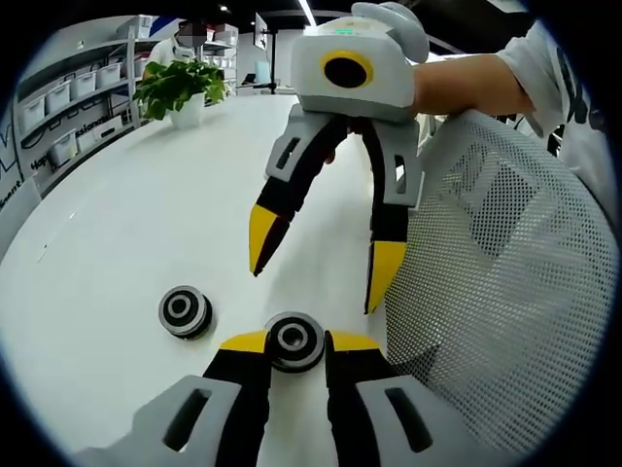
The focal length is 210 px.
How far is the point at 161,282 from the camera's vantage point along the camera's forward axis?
159mm

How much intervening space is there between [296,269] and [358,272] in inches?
2.30

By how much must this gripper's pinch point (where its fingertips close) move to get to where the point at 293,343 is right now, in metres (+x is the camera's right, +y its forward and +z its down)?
(-0.012, 0.008, 0.013)

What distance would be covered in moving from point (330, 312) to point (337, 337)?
62mm

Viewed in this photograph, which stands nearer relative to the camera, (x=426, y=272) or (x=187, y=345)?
(x=187, y=345)

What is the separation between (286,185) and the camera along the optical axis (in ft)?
0.45

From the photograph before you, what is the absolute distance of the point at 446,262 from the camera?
0.528 ft

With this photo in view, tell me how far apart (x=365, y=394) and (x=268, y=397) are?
0.298ft

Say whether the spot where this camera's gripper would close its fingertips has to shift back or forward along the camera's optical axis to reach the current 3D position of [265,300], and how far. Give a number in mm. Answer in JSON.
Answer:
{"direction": "forward", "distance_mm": 47}

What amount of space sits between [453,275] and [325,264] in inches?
4.90

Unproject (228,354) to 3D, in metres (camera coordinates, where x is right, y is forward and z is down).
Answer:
(-0.034, 0.075, 0.052)

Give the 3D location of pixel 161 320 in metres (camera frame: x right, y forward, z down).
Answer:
(-0.109, 0.118, 0.063)

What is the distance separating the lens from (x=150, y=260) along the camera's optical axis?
0.18 m

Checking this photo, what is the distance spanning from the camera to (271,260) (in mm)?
194

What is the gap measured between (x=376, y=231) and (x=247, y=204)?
0.603ft

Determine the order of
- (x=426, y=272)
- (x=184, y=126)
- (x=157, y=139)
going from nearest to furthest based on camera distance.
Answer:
(x=426, y=272)
(x=157, y=139)
(x=184, y=126)

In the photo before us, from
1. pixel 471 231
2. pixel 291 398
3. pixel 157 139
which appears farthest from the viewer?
pixel 157 139

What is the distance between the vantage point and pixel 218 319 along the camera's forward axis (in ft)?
0.47

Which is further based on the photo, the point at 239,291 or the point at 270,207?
the point at 239,291

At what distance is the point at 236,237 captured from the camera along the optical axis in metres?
0.21

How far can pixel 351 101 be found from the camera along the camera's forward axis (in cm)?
10.4

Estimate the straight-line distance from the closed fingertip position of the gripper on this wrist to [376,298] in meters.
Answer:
0.04

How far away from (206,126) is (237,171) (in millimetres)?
433

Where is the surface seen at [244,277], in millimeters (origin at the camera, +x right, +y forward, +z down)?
(-55, 177, 37)

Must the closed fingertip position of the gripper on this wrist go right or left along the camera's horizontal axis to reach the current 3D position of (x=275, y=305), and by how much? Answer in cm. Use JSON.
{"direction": "left", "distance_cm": 2.8}

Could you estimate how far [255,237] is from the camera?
140 mm

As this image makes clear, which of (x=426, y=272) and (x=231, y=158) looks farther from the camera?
(x=231, y=158)
